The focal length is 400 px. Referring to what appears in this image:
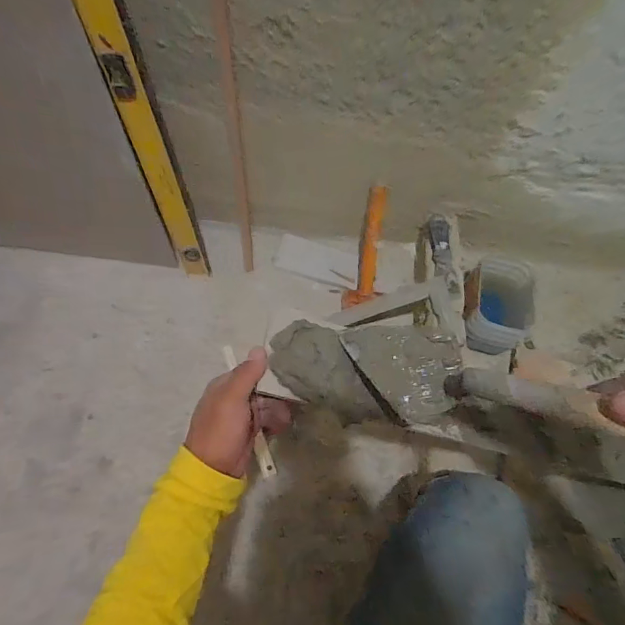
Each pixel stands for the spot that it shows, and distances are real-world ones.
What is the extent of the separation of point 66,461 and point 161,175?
57.0cm

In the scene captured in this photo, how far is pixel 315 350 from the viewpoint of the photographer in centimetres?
39.7

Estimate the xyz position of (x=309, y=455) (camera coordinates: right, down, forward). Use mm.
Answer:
(-6, 270, 766)

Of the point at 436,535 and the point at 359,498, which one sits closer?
the point at 436,535

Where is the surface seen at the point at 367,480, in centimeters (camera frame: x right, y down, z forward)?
(10.3, 31.5, 75.7)

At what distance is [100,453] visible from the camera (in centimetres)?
79.0

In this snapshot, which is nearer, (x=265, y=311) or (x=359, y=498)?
(x=359, y=498)

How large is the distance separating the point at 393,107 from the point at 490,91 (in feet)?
0.522

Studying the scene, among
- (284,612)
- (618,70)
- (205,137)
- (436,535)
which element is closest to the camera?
(436,535)

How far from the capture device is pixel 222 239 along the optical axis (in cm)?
100.0

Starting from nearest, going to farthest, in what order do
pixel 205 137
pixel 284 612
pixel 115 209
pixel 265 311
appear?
1. pixel 284 612
2. pixel 205 137
3. pixel 265 311
4. pixel 115 209

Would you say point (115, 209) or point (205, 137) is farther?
point (115, 209)

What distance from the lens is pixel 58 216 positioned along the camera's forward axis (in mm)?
1038

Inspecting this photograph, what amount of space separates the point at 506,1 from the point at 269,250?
2.131 feet

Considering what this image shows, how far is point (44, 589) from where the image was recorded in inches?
28.12

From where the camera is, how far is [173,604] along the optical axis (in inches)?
12.15

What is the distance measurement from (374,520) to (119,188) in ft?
3.626

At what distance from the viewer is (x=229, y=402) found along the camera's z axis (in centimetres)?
34.1

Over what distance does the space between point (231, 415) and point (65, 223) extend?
3.218 feet

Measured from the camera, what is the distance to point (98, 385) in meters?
0.845

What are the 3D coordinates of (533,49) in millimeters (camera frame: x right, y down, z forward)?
(329, -392, 602)

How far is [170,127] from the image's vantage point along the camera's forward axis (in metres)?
0.791

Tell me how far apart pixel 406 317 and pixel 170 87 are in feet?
2.160
